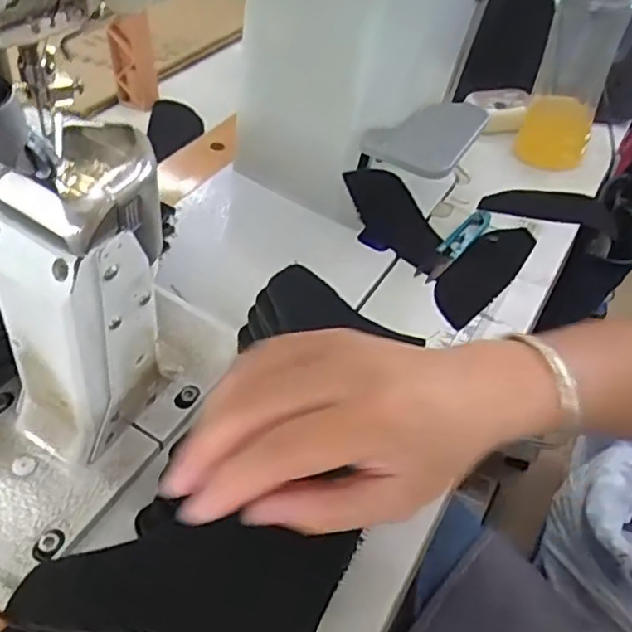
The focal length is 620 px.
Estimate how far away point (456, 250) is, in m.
0.53
